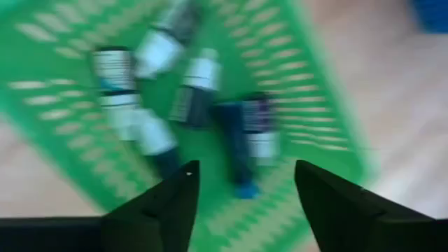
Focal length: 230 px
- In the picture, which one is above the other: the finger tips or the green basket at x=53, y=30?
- the green basket at x=53, y=30
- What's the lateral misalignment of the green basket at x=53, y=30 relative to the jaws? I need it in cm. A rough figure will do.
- left 10 cm
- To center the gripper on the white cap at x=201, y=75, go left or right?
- left
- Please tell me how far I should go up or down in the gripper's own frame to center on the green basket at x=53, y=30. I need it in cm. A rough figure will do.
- up 6 cm
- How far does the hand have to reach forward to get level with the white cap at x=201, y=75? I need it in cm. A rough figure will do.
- 5 cm
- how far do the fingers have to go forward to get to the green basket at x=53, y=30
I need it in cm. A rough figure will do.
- 3 cm
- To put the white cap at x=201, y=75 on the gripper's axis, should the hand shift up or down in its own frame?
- up
